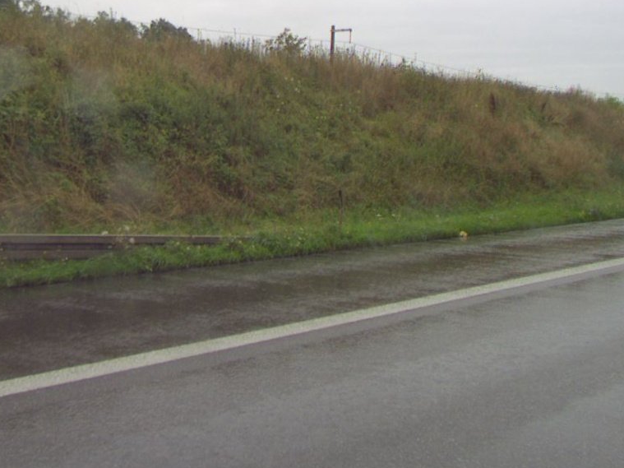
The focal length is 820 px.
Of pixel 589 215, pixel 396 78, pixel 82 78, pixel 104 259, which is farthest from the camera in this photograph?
pixel 396 78

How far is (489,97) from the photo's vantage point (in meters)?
34.9

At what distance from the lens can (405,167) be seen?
24421 mm

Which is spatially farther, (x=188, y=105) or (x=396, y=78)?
(x=396, y=78)

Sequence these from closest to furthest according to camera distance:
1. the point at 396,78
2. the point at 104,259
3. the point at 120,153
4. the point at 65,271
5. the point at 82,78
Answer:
the point at 65,271 → the point at 104,259 → the point at 120,153 → the point at 82,78 → the point at 396,78

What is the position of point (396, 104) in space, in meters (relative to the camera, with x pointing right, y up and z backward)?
(2.81, 4.26, -28.95)

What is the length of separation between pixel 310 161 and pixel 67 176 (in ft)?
24.9

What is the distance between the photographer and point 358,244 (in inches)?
578

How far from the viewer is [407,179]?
2277 cm

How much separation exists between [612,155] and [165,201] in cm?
2481

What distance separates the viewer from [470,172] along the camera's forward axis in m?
26.5

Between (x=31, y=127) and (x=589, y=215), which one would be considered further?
(x=589, y=215)

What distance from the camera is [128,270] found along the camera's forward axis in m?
10.6

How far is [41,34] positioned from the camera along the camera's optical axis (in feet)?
59.7

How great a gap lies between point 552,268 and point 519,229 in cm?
762

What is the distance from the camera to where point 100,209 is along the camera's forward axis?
47.7ft

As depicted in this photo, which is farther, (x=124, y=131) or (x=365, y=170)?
(x=365, y=170)

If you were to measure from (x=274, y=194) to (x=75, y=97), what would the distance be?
4.84m

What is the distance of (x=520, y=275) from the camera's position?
11.3 meters

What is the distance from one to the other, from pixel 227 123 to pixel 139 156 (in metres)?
3.39

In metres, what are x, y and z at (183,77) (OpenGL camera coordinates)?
(-2.99, 3.54, -19.03)

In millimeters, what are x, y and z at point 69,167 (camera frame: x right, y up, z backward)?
(-4577, 1186, -15027)

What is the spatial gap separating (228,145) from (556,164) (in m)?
17.0
